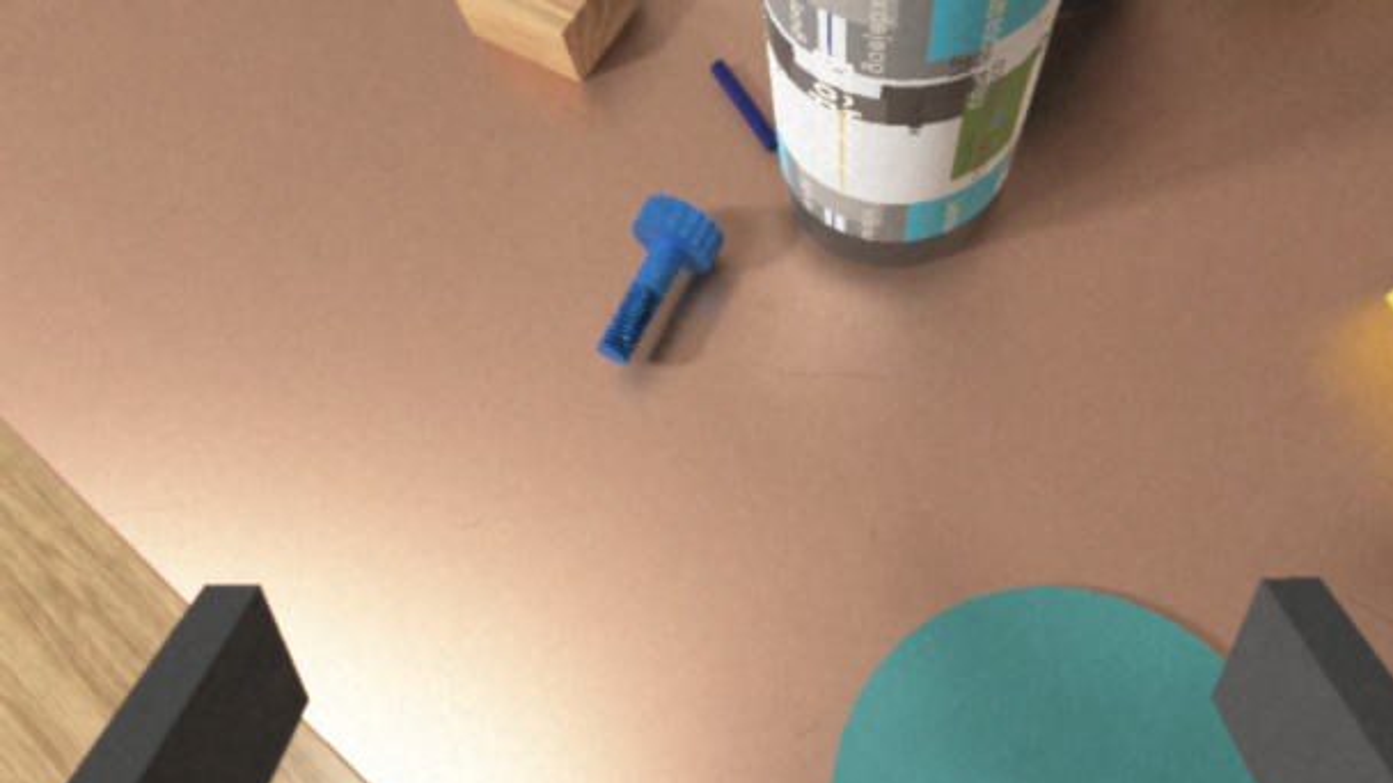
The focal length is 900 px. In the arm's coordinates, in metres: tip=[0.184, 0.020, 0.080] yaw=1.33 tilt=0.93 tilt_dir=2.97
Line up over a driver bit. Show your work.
Driver bit: at (745, 106)
Going straight down, the gripper lands at: (803, 684)
Error right in the picture ≈ -0.012 m
Error up in the picture ≈ 0.164 m
Picture right, in the arm's axes = (cos(yaw), sin(yaw)) = (cos(1.33), sin(1.33)) = (0.238, 0.971)
Picture up, in the arm's axes = (-sin(yaw), cos(yaw)) = (-0.971, 0.238)
Move = error right × picture right + error up × picture up = -0.012 × (0.238, 0.971) + 0.164 × (-0.971, 0.238) = (-0.162, 0.027) m
Target = tip + move = (0.184, 0.020) + (-0.162, 0.027) = (0.022, 0.047) m
Distance to move = √((-0.162)² + 0.027²) = 0.164 m
Already lined up (within 0.02 m)? 0.164 ≥ 0.02, so no
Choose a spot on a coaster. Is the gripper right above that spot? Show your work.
Coaster: at (1043, 722)
Going straight down, the gripper lands at: (803, 684)
Error right in the picture ≈ 0.055 m
Error up in the picture ≈ -0.008 m
Picture right, in the arm's axes = (cos(yaw), sin(yaw)) = (cos(1.33), sin(1.33)) = (0.238, 0.971)
Picture up, in the arm's axes = (-sin(yaw), cos(yaw)) = (-0.971, 0.238)
Move = error right × picture right + error up × picture up = 0.055 × (0.238, 0.971) + (-0.008) × (-0.971, 0.238) = (0.021, 0.052) m
Target = tip + move = (0.184, 0.020) + (0.021, 0.052) = (0.205, 0.072) m
Distance to move = √(0.021² + 0.052²) = 0.056 m
Lined up (within 0.02 m)? 0.056 ≥ 0.02, so no
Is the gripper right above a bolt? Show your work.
Bolt: at (670, 248)
Going straight down, the gripper lands at: (803, 684)
Error right in the picture ≈ -0.033 m
Error up in the picture ≈ 0.111 m
Picture right, in the arm's axes = (cos(yaw), sin(yaw)) = (cos(1.33), sin(1.33)) = (0.238, 0.971)
Picture up, in the arm's axes = (-sin(yaw), cos(yaw)) = (-0.971, 0.238)
Move = error right × picture right + error up × picture up = -0.033 × (0.238, 0.971) + 0.111 × (-0.971, 0.238) = (-0.116, -0.006) m
Target = tip + move = (0.184, 0.020) + (-0.116, -0.006) = (0.068, 0.014) m
Distance to move = √((-0.116)² + (-0.006)²) = 0.116 m
Lined up (within 0.02 m)? 0.116 ≥ 0.02, so no
